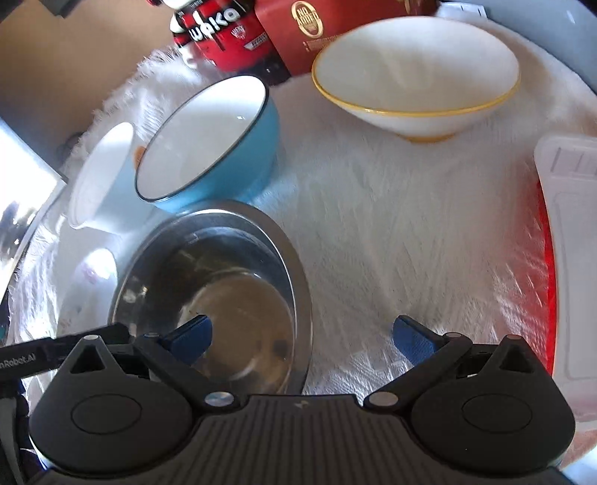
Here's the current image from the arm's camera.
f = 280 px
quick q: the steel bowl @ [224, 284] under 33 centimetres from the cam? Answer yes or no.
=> yes
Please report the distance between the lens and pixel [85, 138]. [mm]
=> 336 millimetres or so.
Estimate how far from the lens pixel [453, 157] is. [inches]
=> About 6.8 inches.
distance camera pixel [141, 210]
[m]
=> Looks like 0.286 metres.
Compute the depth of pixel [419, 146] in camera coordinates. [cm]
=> Estimated at 18.8 centimetres.
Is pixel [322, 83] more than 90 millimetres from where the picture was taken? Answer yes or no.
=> yes
